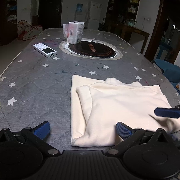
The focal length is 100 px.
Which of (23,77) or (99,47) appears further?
(99,47)

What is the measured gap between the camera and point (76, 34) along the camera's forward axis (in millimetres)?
461

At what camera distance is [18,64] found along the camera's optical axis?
29.5cm

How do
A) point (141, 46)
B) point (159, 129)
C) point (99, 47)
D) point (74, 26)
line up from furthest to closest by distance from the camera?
point (141, 46) → point (99, 47) → point (74, 26) → point (159, 129)

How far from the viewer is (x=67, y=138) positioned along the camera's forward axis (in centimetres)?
15.2

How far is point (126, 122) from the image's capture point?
168 mm

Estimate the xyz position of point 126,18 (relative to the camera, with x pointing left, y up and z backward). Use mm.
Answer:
(-1280, 2434, -2699)

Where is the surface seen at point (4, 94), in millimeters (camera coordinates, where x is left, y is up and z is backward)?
(211, -8, -188)

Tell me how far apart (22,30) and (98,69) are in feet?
13.061

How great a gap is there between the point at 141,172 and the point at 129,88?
0.225 meters

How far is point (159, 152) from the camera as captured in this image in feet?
0.153

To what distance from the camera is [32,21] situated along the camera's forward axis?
2.833 meters

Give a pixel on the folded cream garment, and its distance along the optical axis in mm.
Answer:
(116,110), 181 mm

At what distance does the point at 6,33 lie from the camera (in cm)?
213.9

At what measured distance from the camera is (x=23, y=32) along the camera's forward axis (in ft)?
8.436

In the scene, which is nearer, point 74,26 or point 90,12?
point 74,26

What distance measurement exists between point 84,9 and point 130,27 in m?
2.928

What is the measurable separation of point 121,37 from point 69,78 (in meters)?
2.172
